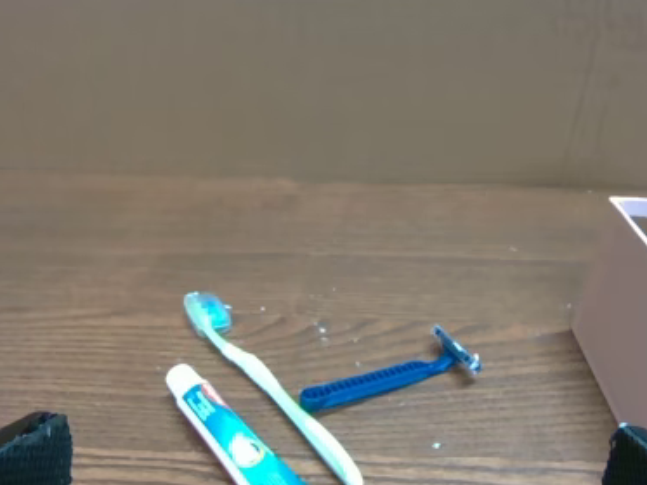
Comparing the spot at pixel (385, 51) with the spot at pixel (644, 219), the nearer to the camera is the spot at pixel (644, 219).
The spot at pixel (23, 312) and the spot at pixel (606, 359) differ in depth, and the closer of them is the spot at pixel (606, 359).
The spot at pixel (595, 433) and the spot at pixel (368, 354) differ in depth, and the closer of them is the spot at pixel (595, 433).
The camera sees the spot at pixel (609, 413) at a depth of 12.8 inches.
